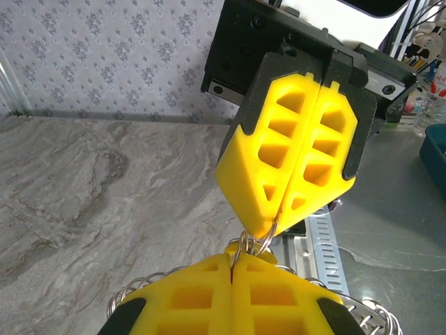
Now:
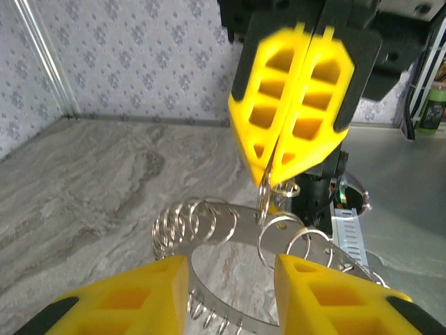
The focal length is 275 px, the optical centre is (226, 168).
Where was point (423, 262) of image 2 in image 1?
[392, 255]
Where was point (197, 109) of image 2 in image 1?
[162, 105]
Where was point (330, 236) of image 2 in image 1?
[304, 234]
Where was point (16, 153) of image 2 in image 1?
out of view
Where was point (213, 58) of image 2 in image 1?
[178, 50]
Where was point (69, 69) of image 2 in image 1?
[15, 60]
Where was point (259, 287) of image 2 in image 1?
hidden
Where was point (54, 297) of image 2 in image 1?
[1, 325]
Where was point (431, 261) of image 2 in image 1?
[399, 253]
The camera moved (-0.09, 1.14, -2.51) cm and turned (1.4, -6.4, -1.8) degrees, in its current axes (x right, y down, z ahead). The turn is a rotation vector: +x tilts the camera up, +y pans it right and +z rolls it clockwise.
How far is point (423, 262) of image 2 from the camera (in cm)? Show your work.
Same point in image 1: (392, 255)
Lens distortion: small
With the camera's turn undone = (392, 255) rotated by (-1.4, 6.4, 1.8) degrees = (436, 276)
Parallax in y = 276 - 262 = 14 px
Pixels from centre = 276 - 168 = 108 px
Depth = (focal length * move down - pixels from centre * move ahead) / parallax = (275 * 1.14 - 108 * (-2.51)) / 14 = (313.5 - (-271.08)) / 14 = 584.58 / 14 = 41.8 cm
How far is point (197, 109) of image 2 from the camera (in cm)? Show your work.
Same point in image 1: (162, 105)
Lens distortion: small
With the camera's turn undone = (162, 105) rotated by (-1.4, 6.4, 1.8) degrees = (196, 112)
Parallax in y = 112 - 109 = 3 px, too small to triangulate
Depth ≈ 84.3 cm
